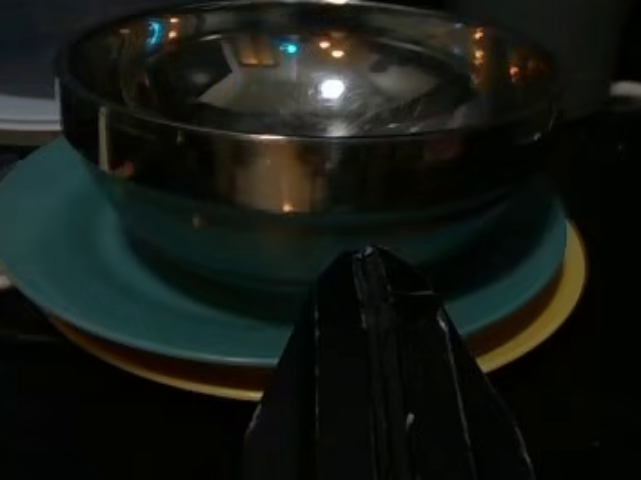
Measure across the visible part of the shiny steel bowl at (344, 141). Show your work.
True span ≈ 14.5 cm
Edges: (75, 148), (545, 137)
Apparent span = √((545 - 75)² + (148 - 137)²) = 470 px
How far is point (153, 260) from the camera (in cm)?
26.2
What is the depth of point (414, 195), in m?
0.205
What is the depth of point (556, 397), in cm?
23.0
